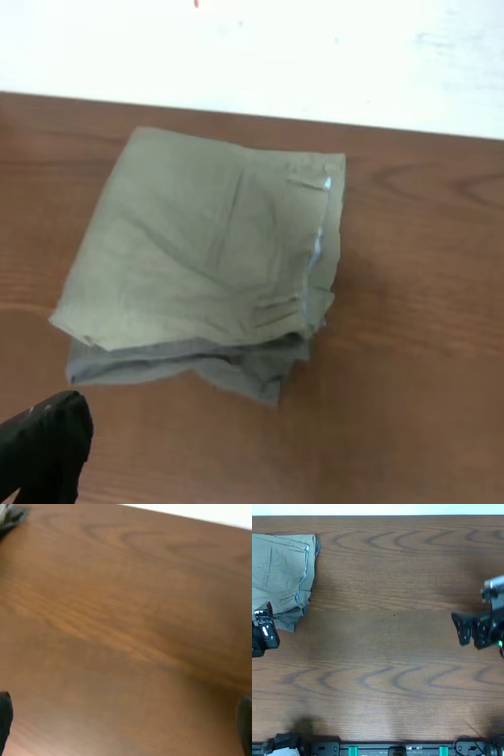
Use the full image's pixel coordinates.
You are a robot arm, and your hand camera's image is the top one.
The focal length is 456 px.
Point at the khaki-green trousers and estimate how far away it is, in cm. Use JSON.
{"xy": [210, 252], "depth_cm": 50.4}
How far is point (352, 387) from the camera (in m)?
0.480
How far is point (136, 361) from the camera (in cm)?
45.9
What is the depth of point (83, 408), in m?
0.094
